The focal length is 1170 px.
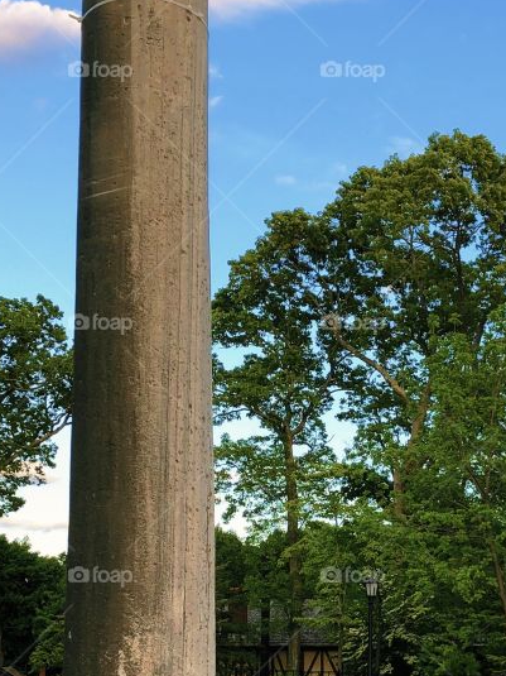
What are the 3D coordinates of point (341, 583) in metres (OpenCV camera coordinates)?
(2.76, 7.67, 35.96)

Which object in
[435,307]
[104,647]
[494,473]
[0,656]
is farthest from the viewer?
[0,656]

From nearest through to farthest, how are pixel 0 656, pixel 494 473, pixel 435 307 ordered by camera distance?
1. pixel 494 473
2. pixel 435 307
3. pixel 0 656

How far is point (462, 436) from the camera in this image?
32931 mm

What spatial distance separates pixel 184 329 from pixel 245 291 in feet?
121

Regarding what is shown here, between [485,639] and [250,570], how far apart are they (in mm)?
10720

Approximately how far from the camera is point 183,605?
4611 mm

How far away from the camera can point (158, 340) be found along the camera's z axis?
4.85 metres

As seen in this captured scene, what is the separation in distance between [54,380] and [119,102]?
4012 cm

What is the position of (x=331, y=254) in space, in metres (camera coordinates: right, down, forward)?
(2.76, -2.86, 41.53)

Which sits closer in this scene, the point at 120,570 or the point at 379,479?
the point at 120,570

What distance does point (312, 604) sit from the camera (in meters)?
40.0

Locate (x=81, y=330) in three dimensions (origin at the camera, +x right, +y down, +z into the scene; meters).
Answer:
(-0.71, -0.02, 4.94)

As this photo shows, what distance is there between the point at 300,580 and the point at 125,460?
3695 centimetres

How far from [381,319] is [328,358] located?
252 cm

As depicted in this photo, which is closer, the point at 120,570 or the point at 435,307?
the point at 120,570

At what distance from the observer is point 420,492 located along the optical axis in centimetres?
3426

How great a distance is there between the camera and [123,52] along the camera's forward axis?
5150 millimetres

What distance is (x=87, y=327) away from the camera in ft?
16.2

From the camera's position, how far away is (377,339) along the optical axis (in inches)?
1598

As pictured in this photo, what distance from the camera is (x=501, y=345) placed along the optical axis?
3372 cm

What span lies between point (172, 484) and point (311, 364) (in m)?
36.7

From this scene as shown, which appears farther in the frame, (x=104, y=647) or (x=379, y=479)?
(x=379, y=479)
